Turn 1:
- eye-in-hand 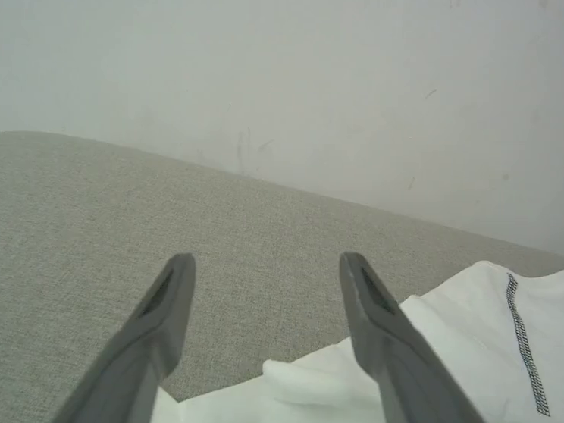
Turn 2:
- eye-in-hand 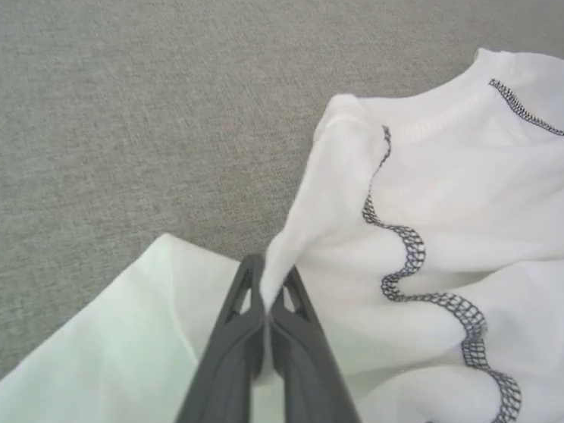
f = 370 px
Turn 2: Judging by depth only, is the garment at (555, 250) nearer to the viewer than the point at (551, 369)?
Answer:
no
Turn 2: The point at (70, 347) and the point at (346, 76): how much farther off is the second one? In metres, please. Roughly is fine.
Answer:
0.10
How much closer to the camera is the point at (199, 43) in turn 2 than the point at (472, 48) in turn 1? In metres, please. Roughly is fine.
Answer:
0.27
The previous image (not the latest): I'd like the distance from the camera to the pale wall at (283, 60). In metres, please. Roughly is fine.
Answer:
0.49
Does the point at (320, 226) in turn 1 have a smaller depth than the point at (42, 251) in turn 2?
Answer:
no
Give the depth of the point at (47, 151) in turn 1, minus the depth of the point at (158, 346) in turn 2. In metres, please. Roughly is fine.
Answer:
0.27
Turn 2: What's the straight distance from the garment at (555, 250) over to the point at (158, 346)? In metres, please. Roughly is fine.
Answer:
0.17
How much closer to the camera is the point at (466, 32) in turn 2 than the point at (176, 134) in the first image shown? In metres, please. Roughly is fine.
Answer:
0.28
